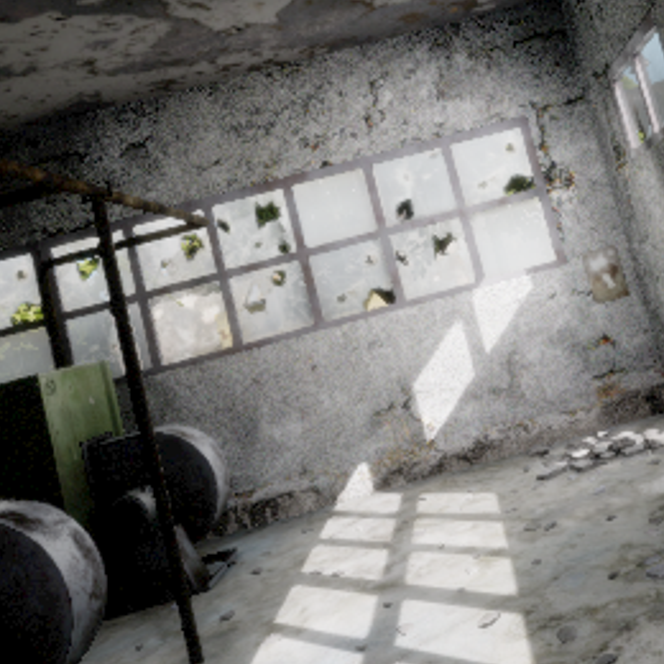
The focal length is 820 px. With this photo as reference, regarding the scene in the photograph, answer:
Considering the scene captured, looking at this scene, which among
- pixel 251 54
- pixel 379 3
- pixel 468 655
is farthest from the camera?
pixel 251 54

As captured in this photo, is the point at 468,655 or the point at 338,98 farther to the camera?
the point at 338,98

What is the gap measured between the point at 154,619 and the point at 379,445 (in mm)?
4148

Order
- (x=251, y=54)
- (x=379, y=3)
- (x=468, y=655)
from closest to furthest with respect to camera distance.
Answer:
1. (x=468, y=655)
2. (x=379, y=3)
3. (x=251, y=54)

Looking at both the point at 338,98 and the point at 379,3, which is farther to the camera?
the point at 338,98

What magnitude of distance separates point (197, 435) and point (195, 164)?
435cm

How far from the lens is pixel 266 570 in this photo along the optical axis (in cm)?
1080

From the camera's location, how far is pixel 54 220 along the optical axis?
44.9 feet

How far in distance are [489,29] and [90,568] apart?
945 centimetres

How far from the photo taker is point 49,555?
24.0 ft

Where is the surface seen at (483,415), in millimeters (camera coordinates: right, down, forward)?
(2417, 1215, 12875)

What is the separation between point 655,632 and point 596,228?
7.74 m

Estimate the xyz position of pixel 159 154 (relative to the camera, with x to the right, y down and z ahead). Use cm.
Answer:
(-269, -293, 1340)

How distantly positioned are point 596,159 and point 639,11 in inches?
163

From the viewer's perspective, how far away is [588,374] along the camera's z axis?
41.3 ft

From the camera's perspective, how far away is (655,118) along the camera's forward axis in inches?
366

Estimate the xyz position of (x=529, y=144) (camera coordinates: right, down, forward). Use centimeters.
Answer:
(319, -304, 1255)

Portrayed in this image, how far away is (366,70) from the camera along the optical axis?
42.1ft

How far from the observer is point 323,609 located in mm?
8761

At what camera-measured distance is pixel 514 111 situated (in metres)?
12.5

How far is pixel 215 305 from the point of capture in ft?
121

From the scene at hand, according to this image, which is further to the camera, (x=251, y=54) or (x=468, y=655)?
(x=251, y=54)

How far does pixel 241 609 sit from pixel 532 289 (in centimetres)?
617
